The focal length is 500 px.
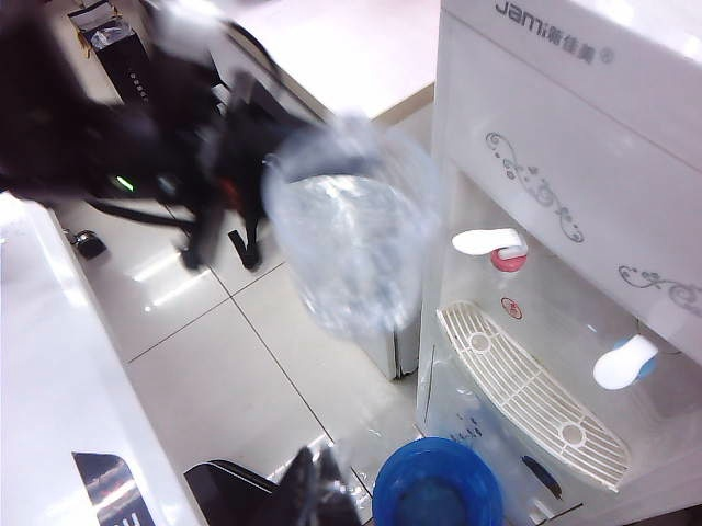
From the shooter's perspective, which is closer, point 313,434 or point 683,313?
point 683,313

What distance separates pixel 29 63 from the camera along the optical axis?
23.5 cm

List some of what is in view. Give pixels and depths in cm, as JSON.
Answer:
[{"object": "blue bucket", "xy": [437, 482], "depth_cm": 87.1}]

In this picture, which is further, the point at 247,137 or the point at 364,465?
the point at 364,465

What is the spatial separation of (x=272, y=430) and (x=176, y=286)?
19.49 inches

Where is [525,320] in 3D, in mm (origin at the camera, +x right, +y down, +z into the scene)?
(162, 57, 480)

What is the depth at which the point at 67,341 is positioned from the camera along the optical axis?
368mm

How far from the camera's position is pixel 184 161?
25.2 cm

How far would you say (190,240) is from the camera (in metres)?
0.250

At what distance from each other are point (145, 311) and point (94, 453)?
1083 millimetres

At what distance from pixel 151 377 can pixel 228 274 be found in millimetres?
319

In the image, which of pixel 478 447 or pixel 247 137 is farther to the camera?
pixel 478 447

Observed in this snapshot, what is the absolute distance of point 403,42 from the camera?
0.536 metres

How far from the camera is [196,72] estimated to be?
0.790ft

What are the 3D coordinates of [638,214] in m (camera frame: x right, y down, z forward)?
(0.140, -0.023, 0.249)

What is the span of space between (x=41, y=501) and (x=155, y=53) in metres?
0.275

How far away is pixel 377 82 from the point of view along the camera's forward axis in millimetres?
505

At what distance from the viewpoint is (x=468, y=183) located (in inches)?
14.77
